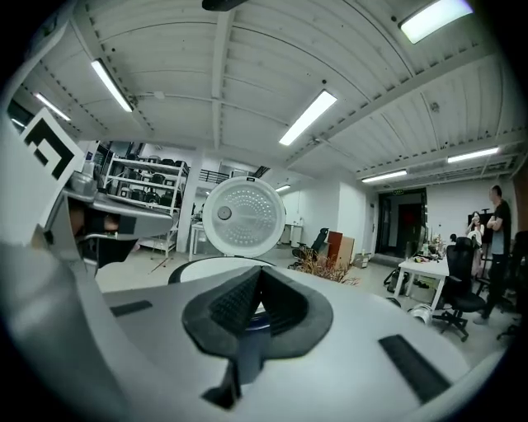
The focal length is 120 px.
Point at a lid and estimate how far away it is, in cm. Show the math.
Position in the image: (243, 217)
Edge pixels: (202, 216), (285, 216)
Size in the image = 285 - 202 = 83 px
Physical size ≈ 26.8 cm
Distance = focal length × physical size / size in the image = 120 × 26.8 / 83 = 38.7 cm
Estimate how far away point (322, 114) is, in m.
1.628
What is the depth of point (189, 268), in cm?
24.1
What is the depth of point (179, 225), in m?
2.571
